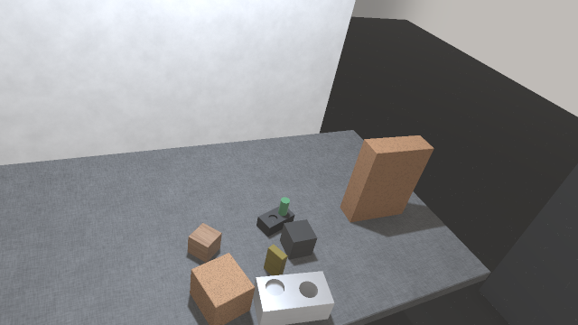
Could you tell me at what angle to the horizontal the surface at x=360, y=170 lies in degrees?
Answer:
~90 deg.
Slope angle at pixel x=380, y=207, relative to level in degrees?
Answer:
~90 deg.
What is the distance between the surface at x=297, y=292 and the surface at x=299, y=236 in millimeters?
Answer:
~129 millimetres.
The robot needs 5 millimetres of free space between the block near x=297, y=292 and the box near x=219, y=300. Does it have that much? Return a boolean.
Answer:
True
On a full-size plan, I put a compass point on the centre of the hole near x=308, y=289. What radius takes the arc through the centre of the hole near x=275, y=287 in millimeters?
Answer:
~59 millimetres.
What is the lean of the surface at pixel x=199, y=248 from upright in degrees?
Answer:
~1 deg.
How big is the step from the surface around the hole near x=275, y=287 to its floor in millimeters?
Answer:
~10 millimetres.
